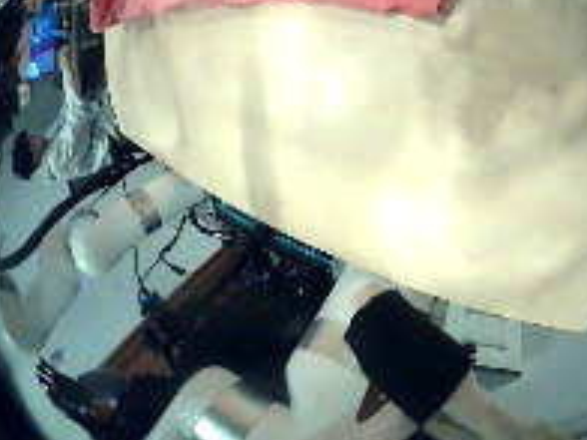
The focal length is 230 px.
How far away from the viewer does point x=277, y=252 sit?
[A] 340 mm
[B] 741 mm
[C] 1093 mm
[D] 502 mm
D
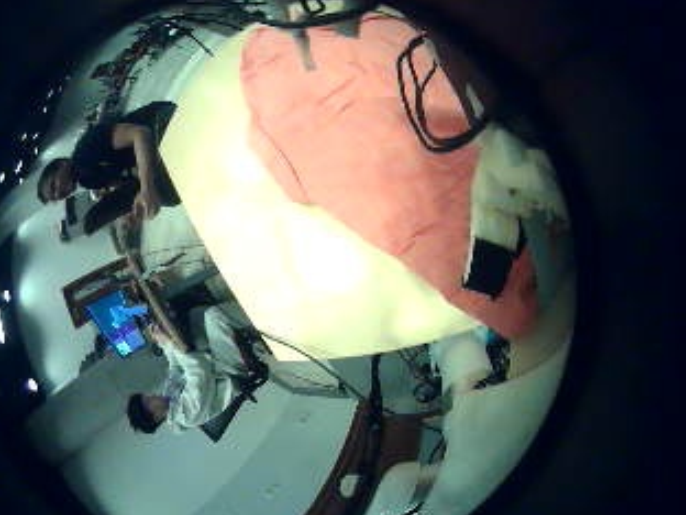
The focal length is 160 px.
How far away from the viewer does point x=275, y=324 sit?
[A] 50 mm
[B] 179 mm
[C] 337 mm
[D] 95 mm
C
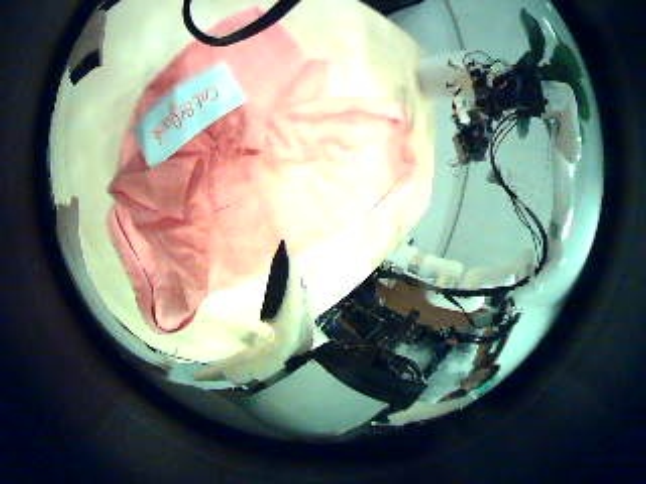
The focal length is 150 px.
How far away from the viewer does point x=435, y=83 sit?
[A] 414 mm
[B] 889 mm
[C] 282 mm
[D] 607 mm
A
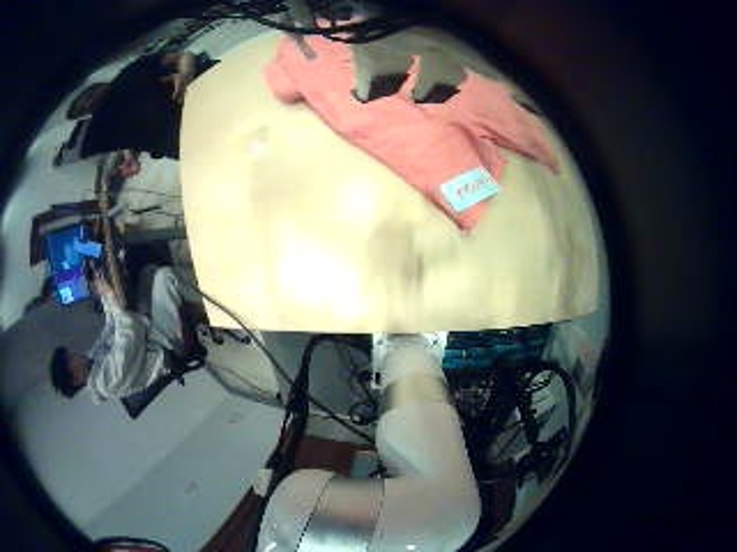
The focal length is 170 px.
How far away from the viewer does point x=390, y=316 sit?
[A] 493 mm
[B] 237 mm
B
